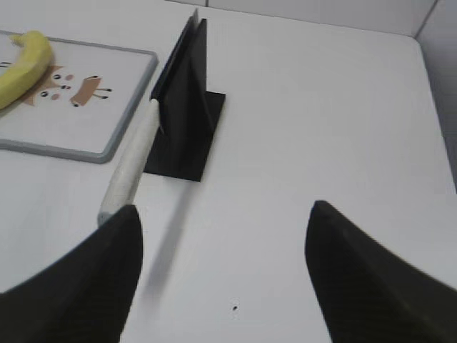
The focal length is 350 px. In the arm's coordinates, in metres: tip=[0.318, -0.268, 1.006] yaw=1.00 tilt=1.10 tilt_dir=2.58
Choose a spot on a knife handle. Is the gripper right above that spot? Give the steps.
Knife handle: at (130, 168)
Going straight down, the gripper lands: below the image
Offset right in the image ≈ -0.074 m
Offset up in the image ≈ 0.109 m
Image right, in the arm's axes = (cos(yaw), sin(yaw)) = (cos(1.00), sin(1.00)) = (0.540, 0.841)
Image up, in the arm's axes = (-sin(yaw), cos(yaw)) = (-0.841, 0.540)
Move = offset right · image right + offset up · image up = -0.074 · (0.540, 0.841) + 0.109 · (-0.841, 0.540) = (-0.132, -0.003) m
New position = tip + move = (0.318, -0.268) + (-0.132, -0.003) = (0.186, -0.271) m
Length of the move = √((-0.132)² + (-0.003)²) = 0.132 m
Lined up (within 0.02 m)? 0.132 ≥ 0.02, so no
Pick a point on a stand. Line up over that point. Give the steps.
Stand: at (182, 107)
Going straight down, the gripper lands: below the image
Offset right in the image ≈ -0.046 m
Offset up in the image ≈ 0.227 m
Image right, in the arm's axes = (cos(yaw), sin(yaw)) = (cos(1.00), sin(1.00)) = (0.540, 0.841)
Image up, in the arm's axes = (-sin(yaw), cos(yaw)) = (-0.841, 0.540)
Move = offset right · image right + offset up · image up = -0.046 · (0.540, 0.841) + 0.227 · (-0.841, 0.540) = (-0.216, 0.084) m
New position = tip + move = (0.318, -0.268) + (-0.216, 0.084) = (0.102, -0.184) m
Length of the move = √((-0.216)² + 0.084²) = 0.232 m
Lined up to begin with (within 0.02 m)? 0.232 ≥ 0.02, so no
